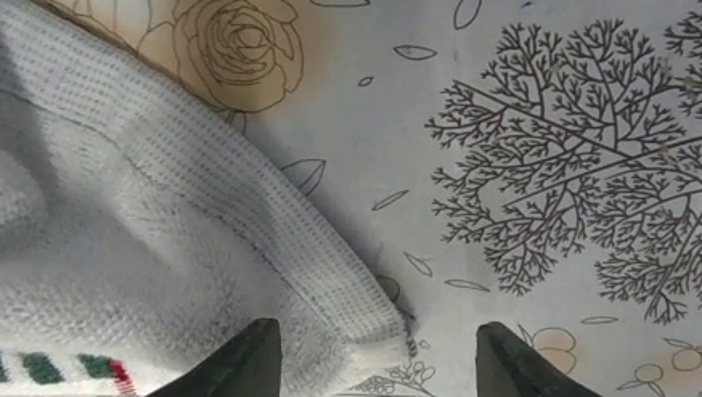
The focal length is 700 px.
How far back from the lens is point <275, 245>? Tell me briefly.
Around 6.1 inches.
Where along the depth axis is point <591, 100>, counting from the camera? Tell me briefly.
About 5.2 inches.
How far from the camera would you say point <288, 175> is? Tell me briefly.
5.9 inches or so.
